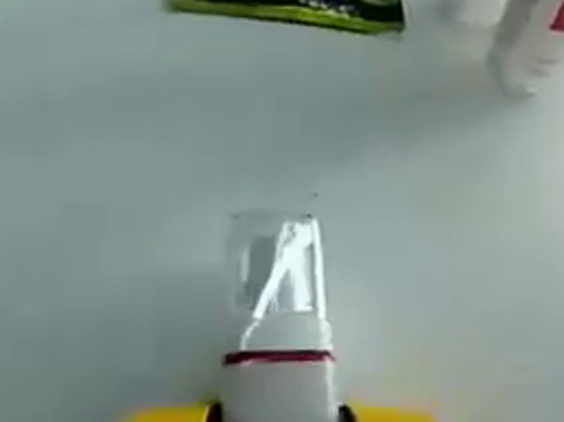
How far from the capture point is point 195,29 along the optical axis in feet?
0.662

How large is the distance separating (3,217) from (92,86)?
0.069 m

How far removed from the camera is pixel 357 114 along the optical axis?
18.1 cm

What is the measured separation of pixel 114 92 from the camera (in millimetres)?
181

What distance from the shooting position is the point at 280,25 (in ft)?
0.673

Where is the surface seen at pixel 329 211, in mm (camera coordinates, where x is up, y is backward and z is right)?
(0, -159, 16)

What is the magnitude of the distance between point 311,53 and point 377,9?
5.0cm

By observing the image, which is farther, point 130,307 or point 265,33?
point 265,33

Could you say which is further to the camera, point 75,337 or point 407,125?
point 407,125

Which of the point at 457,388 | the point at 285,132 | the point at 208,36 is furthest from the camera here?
the point at 208,36

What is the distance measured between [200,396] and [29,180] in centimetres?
10.3

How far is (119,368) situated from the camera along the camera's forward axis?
0.129m

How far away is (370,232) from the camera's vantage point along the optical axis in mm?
156

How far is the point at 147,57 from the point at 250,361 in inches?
5.72

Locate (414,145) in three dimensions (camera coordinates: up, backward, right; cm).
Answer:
(2.6, -17.5, 5.2)

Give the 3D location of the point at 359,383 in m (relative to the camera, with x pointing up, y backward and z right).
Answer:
(-0.052, -0.131, 0.024)

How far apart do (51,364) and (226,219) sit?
7.6cm

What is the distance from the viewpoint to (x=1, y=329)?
0.427ft

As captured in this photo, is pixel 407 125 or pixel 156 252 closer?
pixel 156 252

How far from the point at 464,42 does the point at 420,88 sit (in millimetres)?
48

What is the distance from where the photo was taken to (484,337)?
13.9 cm

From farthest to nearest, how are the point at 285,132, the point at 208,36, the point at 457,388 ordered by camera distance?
the point at 208,36, the point at 285,132, the point at 457,388

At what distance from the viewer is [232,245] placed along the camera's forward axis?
123 millimetres
